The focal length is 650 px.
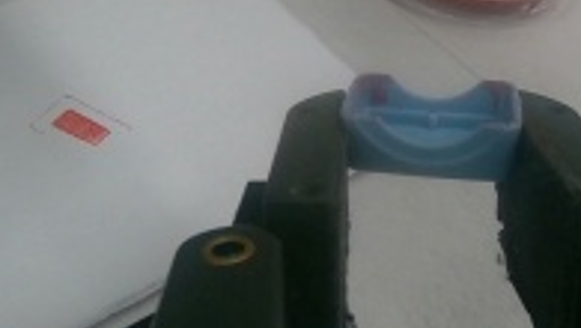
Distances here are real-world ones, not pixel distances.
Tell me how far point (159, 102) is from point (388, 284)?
7.7 centimetres

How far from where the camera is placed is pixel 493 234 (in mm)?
160

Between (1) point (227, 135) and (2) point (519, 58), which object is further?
(2) point (519, 58)

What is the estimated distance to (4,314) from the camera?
0.138 meters

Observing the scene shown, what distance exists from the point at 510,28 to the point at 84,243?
0.148 meters

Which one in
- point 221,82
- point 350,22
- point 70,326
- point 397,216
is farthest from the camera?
point 350,22

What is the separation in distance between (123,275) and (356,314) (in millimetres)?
51

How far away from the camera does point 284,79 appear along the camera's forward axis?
0.185 m

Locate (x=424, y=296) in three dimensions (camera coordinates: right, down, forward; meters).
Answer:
(0.031, 0.030, 0.148)

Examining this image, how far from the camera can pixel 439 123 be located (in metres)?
0.081

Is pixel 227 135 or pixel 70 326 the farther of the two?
pixel 227 135

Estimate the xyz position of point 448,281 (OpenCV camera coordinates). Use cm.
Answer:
(3.7, 2.7, 15.1)

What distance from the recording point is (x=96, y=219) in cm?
15.4

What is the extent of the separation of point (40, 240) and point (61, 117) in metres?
0.036

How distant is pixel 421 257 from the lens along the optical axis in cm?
15.4

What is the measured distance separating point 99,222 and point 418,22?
117 millimetres

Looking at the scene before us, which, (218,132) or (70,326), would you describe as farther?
(218,132)

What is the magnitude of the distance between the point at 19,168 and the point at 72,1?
6.2cm

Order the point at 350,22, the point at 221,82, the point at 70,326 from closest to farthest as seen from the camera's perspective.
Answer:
the point at 70,326
the point at 221,82
the point at 350,22

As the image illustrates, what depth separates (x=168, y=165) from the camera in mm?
164

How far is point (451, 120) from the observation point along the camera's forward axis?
81mm

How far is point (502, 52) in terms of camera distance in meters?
0.203

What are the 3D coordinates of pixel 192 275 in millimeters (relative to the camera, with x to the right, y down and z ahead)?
(-9, 11, 65)
